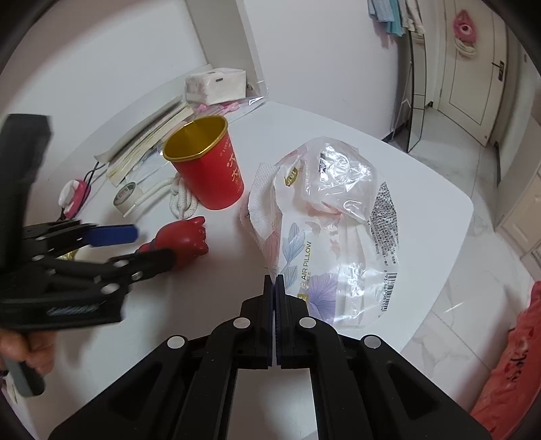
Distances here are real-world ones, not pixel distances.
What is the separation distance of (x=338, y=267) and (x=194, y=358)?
94 mm

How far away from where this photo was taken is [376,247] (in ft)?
0.42

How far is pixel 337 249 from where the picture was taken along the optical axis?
12.5 centimetres

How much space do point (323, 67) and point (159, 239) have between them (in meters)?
0.83

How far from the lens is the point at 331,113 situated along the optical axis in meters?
0.80

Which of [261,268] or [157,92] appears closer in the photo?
[261,268]

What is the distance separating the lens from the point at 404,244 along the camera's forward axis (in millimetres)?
151

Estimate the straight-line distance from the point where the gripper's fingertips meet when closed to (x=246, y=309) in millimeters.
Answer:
41

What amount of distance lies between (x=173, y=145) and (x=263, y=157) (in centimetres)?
11.5

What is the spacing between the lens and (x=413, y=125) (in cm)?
109.1

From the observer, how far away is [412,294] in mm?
127

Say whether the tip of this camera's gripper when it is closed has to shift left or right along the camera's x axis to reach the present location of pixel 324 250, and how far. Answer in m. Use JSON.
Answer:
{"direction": "right", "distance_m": 0.033}

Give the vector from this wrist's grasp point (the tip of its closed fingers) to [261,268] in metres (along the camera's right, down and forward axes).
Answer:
(-0.008, -0.004, 0.038)

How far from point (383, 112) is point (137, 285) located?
4.978 feet

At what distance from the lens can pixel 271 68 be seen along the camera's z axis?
0.51 metres

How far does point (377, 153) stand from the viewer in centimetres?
21.8

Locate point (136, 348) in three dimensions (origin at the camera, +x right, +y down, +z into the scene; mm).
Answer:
(-125, 112, 141)

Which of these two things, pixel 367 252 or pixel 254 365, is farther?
pixel 367 252

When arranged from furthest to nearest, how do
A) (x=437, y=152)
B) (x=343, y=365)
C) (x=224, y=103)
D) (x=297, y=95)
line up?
(x=437, y=152) → (x=297, y=95) → (x=224, y=103) → (x=343, y=365)

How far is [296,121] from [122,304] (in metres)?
0.32

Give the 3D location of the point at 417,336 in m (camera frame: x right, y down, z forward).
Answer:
(0.623, 0.455, 0.626)

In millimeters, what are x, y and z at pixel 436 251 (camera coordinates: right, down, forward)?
(146, 20, 138)

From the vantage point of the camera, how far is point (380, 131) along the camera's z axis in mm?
1187

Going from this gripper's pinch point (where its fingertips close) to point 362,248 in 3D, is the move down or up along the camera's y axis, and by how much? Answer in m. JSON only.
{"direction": "up", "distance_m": 0.024}

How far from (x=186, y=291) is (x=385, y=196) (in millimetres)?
182

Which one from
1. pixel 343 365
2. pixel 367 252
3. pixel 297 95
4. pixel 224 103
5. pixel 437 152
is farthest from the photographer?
pixel 437 152

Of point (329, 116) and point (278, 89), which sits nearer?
point (278, 89)
